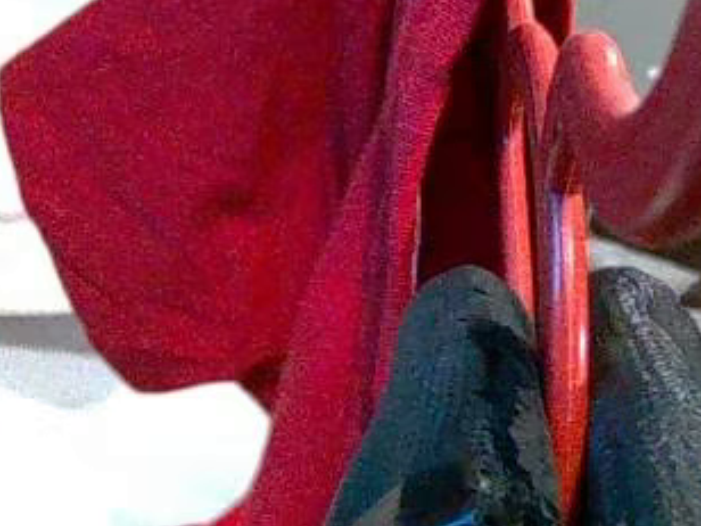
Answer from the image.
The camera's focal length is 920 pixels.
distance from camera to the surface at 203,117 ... 30 cm
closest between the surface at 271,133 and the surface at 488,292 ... The surface at 488,292
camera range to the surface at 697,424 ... 6 cm
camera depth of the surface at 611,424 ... 7 cm
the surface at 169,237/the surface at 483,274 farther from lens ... The surface at 169,237
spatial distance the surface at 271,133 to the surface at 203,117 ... 2 cm
